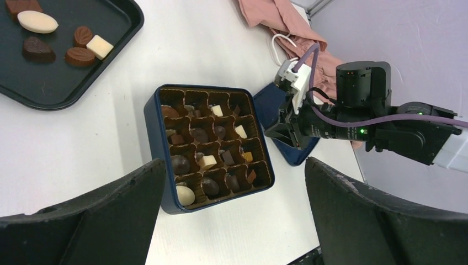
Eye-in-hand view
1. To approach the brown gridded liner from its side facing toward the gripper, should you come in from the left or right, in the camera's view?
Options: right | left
right
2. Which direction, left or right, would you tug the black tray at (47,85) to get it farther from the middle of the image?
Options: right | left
left
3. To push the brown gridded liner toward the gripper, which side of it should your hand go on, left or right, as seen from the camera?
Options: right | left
left
